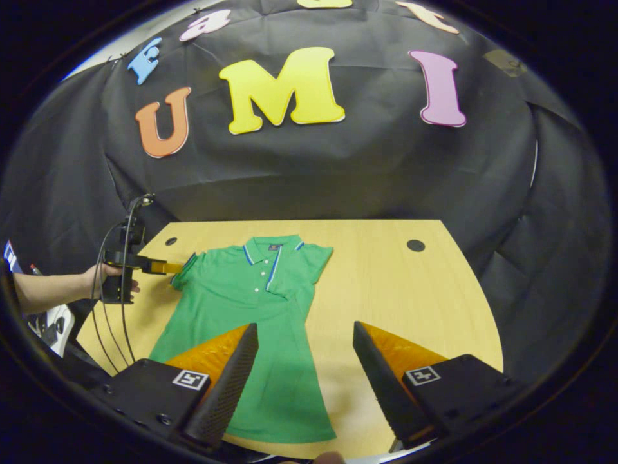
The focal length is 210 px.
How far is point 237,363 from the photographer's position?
8.6 cm

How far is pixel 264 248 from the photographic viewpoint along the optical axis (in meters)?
0.58

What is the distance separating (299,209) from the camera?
2.238 feet

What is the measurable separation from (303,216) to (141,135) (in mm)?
788

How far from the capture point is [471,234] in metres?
0.61

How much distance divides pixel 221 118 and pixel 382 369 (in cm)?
71.3

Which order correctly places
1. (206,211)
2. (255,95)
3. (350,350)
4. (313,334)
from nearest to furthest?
(350,350), (313,334), (255,95), (206,211)

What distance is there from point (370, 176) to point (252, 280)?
0.46 m

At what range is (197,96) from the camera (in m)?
0.46

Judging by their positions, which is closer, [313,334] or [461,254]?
[313,334]

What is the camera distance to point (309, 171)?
0.59m

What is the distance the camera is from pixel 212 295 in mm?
427

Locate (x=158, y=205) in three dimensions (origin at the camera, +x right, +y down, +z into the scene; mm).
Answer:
(-671, -143, 740)

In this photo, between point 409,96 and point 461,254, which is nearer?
point 409,96

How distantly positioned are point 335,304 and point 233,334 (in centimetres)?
30.2

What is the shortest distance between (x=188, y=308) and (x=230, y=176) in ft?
1.55

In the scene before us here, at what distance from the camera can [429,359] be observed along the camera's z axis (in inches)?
3.04

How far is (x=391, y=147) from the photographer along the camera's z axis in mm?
496

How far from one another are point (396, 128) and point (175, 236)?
0.87 metres

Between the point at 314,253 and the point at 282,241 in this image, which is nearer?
the point at 314,253

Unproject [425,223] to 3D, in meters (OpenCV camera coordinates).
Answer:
(0.385, -0.032, 0.607)

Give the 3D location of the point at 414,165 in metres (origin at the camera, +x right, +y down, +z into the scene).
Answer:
(0.307, -0.221, 0.516)

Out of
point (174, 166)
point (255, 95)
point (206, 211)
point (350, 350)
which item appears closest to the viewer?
point (350, 350)
